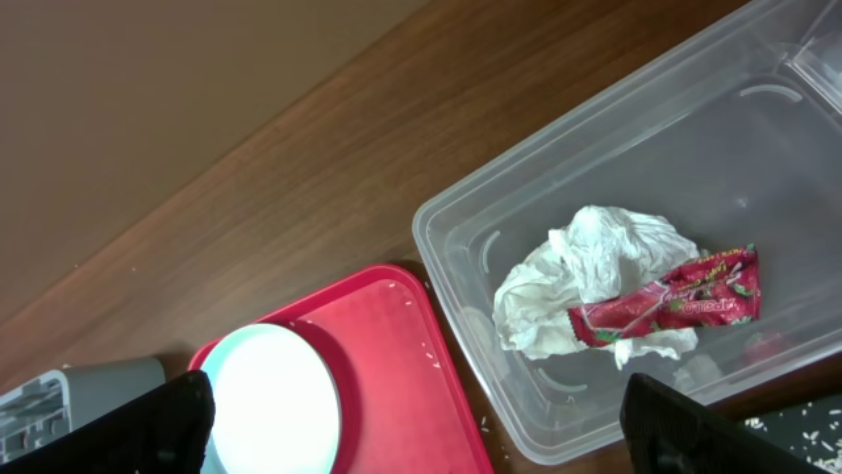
Compute the distance along the gripper's forward axis from the finger tips to the red tray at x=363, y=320. (Unit: mm) Answer: 273mm
Project the fingertip-to-white tissue vector onto the approach axis: how long is it (mm)? Answer: 215mm
Robot self-check: advance 300mm in gripper direction; still short of the red wrapper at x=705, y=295? Answer yes or no. Answer: No
Which way should I jog the tool to line it up with the red tray, left or right? Answer: Left
